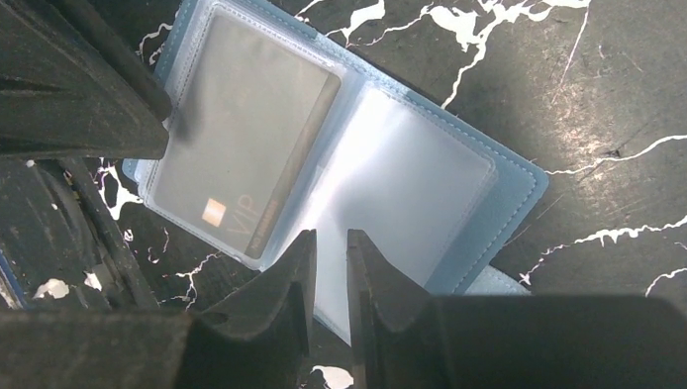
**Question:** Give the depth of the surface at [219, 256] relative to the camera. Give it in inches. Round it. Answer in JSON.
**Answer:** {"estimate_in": 8}

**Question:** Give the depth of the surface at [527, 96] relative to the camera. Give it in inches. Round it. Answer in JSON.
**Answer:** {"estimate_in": 6}

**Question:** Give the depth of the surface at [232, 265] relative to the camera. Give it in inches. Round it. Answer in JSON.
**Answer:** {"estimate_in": 8}

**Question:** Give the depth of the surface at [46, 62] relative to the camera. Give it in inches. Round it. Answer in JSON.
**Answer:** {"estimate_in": 5}

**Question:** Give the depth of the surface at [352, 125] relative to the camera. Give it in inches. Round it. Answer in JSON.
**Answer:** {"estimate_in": 6}

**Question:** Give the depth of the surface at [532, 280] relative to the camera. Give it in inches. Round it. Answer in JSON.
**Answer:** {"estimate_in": 6}

